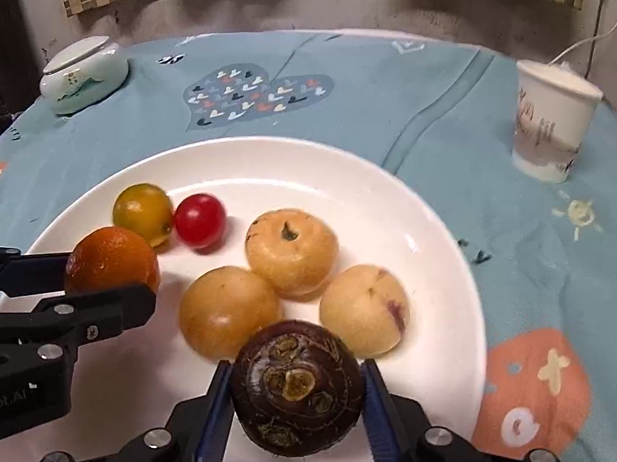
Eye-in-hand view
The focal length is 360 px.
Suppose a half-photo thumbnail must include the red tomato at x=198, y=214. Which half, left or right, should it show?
left
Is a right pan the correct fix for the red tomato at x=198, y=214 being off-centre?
no
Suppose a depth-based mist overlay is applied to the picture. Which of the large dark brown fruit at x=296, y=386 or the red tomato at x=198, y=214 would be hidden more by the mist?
the red tomato
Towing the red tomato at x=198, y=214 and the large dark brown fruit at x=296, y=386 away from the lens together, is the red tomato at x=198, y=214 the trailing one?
no
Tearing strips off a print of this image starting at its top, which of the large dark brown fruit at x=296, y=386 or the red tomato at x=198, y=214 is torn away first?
the red tomato
